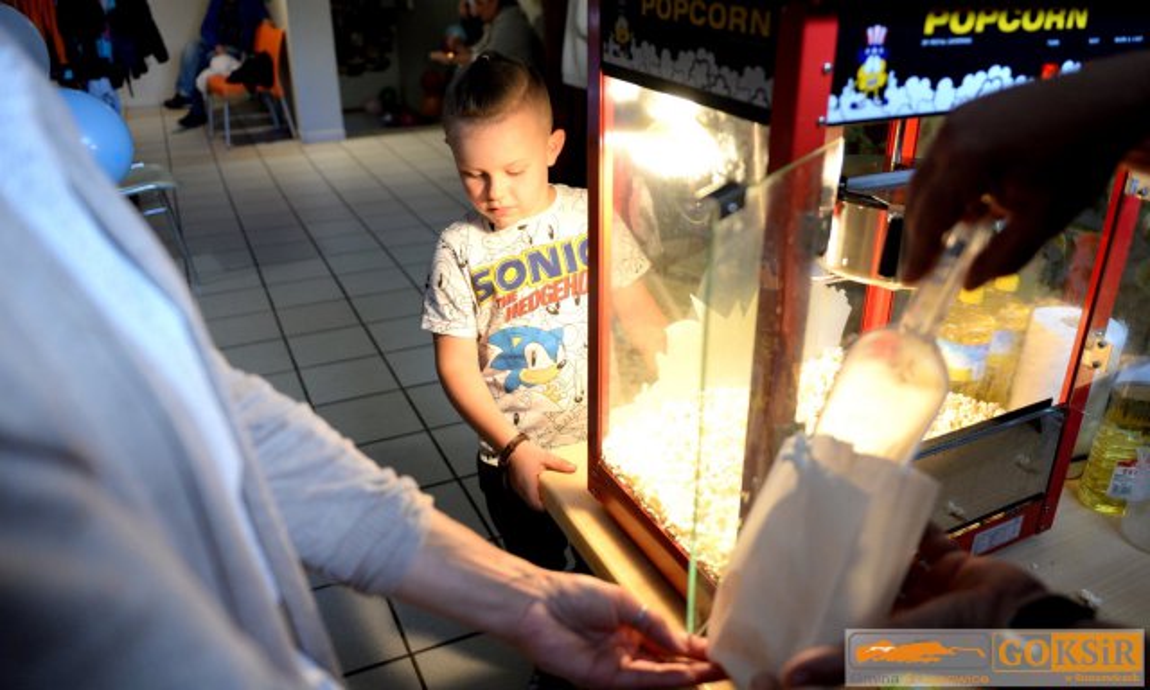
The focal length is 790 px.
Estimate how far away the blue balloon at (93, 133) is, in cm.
264.1
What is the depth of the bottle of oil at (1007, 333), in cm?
96.7
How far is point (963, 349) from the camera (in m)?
0.95
